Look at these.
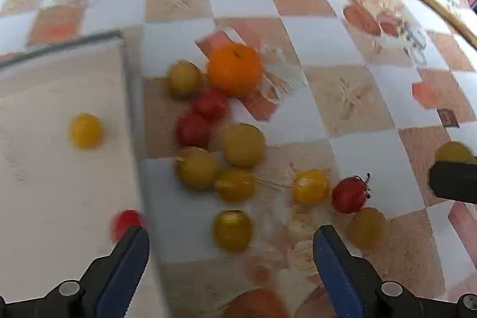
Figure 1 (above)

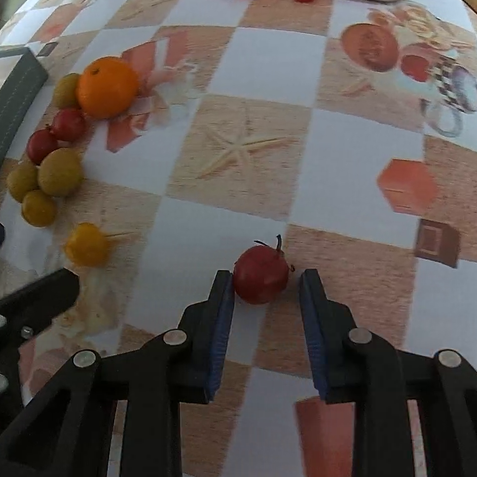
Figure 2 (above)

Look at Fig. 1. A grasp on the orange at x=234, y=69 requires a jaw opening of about 39 mm.
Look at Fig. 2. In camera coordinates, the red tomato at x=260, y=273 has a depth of 111 mm.
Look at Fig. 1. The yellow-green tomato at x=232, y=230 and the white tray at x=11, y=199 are 146 mm apart.
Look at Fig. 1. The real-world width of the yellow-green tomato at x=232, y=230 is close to 23 mm.
